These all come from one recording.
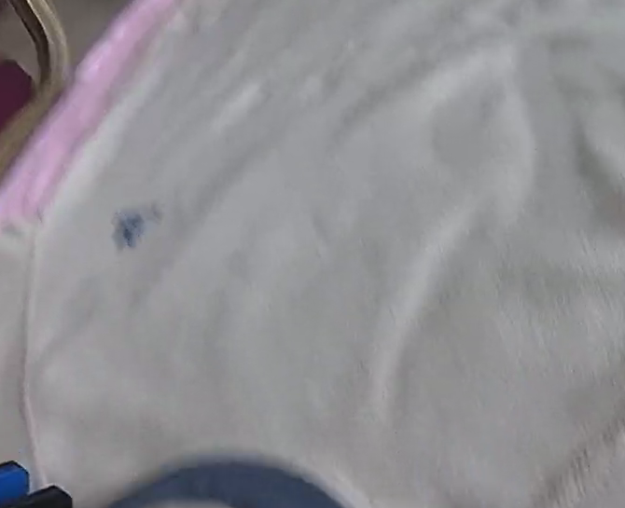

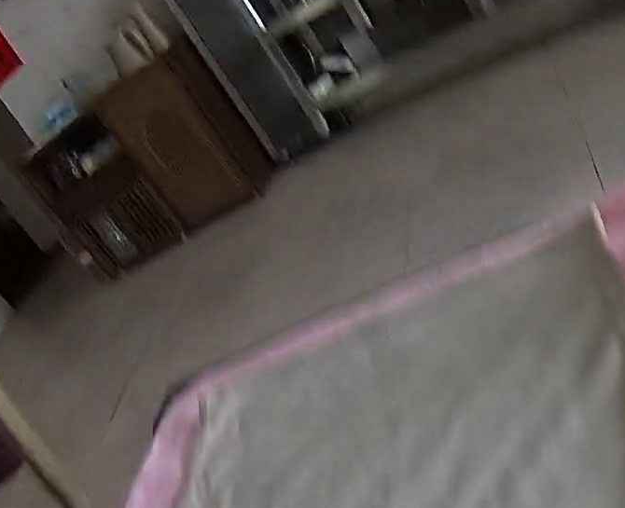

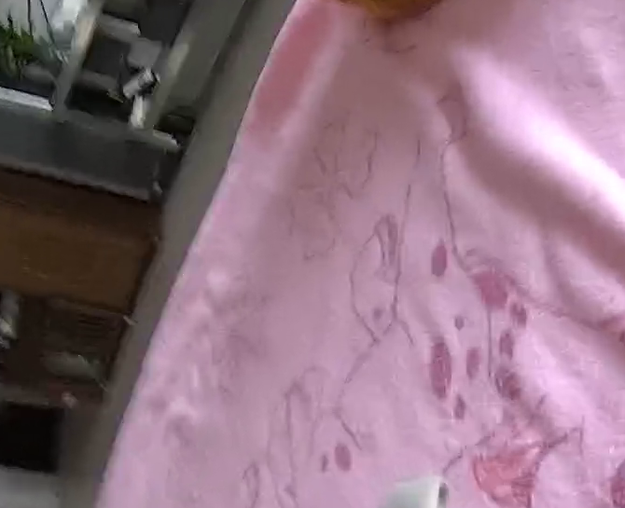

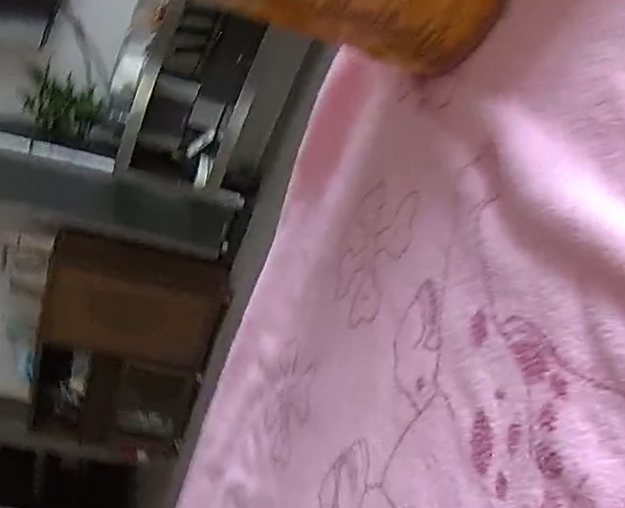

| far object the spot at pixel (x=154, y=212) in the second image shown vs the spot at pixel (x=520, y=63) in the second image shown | The spot at pixel (x=154, y=212) in the second image shown |
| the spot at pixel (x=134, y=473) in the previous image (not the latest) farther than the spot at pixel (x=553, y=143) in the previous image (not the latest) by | 29.5 centimetres |
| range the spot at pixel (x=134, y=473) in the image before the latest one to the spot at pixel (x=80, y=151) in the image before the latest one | 193.1 centimetres |
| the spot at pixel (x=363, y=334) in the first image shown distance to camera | 22.2 centimetres |
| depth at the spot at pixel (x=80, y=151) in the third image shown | 221.0 centimetres |
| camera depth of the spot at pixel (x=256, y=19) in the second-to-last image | 201.6 centimetres |
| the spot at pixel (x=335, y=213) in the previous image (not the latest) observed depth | 26.9 centimetres |
